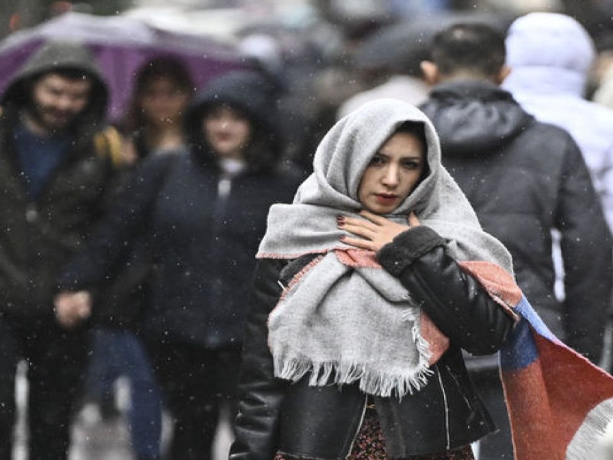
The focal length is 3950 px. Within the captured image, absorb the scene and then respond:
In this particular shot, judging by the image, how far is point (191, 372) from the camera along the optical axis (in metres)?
14.9

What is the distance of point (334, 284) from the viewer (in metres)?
9.66

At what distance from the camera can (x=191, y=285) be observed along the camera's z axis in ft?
49.0

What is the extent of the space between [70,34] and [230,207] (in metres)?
9.88

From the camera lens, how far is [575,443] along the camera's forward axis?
10.2m

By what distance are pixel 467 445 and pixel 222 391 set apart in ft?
17.0

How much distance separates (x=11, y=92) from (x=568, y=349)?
570 centimetres

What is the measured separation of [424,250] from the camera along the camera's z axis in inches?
375

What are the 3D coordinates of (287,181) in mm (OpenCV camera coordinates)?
(-72, -187, 15134)

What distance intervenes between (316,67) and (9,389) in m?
29.0

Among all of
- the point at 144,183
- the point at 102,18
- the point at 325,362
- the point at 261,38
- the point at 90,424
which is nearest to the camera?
the point at 325,362

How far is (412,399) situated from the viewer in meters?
9.53

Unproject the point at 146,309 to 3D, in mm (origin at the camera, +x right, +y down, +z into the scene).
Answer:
(-623, 310, 15350)

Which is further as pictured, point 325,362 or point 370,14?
point 370,14

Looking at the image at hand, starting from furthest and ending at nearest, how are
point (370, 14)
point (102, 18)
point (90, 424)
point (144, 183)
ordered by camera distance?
point (370, 14), point (102, 18), point (90, 424), point (144, 183)

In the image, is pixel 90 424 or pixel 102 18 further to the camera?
pixel 102 18

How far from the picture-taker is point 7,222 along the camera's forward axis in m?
15.0

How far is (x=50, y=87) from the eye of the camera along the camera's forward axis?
1544 cm

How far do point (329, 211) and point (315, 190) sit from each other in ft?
0.21

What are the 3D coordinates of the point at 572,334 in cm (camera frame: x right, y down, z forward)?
(88, 35, 1313)

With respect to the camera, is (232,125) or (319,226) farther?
(232,125)

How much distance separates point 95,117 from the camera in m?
15.7

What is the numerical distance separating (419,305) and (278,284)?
1.28 feet
